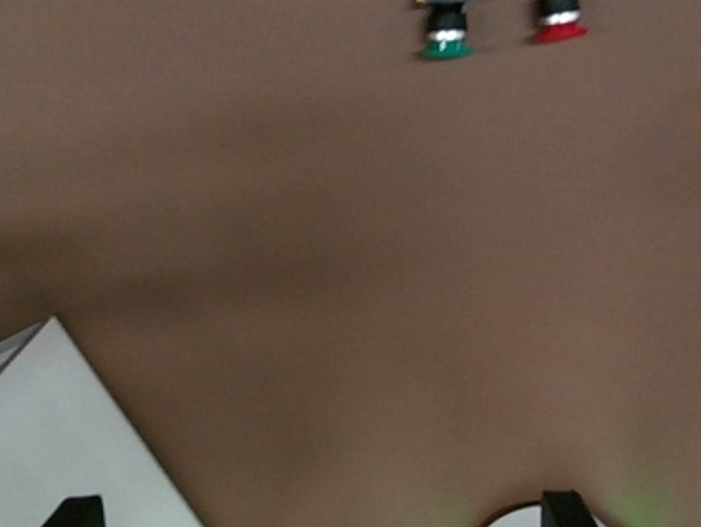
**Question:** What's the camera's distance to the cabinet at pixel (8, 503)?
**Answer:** 19.9 inches or so.

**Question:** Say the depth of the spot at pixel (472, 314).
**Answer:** Looks like 25.3 inches.

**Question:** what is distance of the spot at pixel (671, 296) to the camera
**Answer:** The depth is 24.8 inches.

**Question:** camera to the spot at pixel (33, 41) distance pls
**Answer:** Somewhere near 22.2 inches.

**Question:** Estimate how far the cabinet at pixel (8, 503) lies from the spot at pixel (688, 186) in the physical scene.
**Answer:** Just about 22.0 inches.

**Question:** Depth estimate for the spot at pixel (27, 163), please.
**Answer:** Estimated at 23.7 inches.

